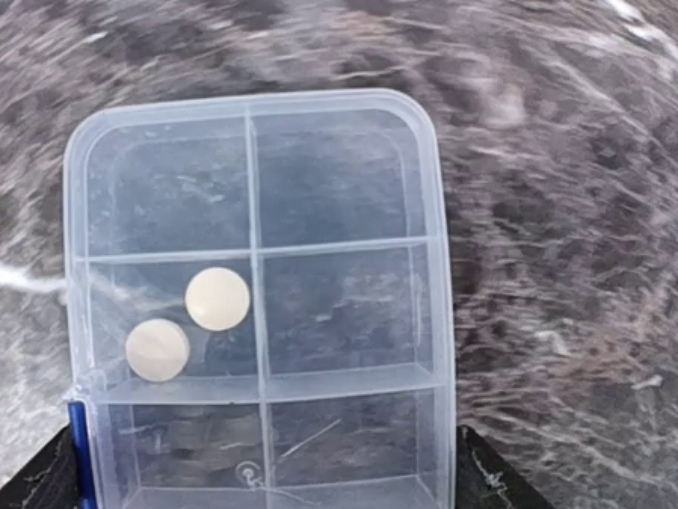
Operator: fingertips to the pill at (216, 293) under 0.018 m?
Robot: No
